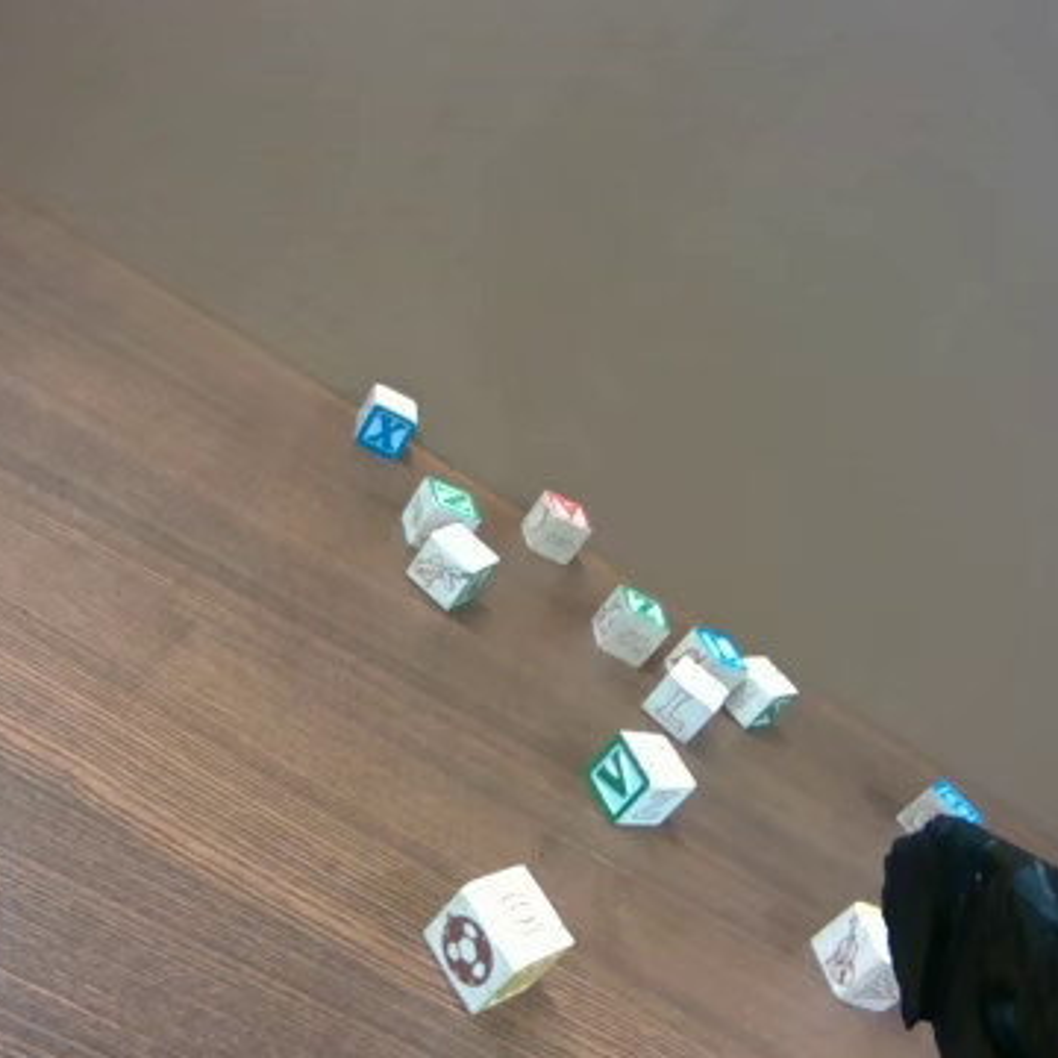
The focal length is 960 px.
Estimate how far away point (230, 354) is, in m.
0.585
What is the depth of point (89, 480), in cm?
40.7
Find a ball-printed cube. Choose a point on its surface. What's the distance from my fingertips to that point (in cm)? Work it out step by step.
Where the fingertips would meet: at (444, 869), depth: about 9.5 cm
Ball-printed cube: at (498, 938), depth: about 29.2 cm
Forward = object depth - fingertip depth = 29.2 - 9.5 = 19.7 cm
Right of the fingertips: about 1.5 cm
Down from the fingertips: about 9.2 cm
Distance = sqrt(forward^2 + right^2 + down^2) = sqrt(19.7^2 + 1.5^2 + 9.2^2) = 21.8 cm
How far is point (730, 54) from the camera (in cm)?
50.6
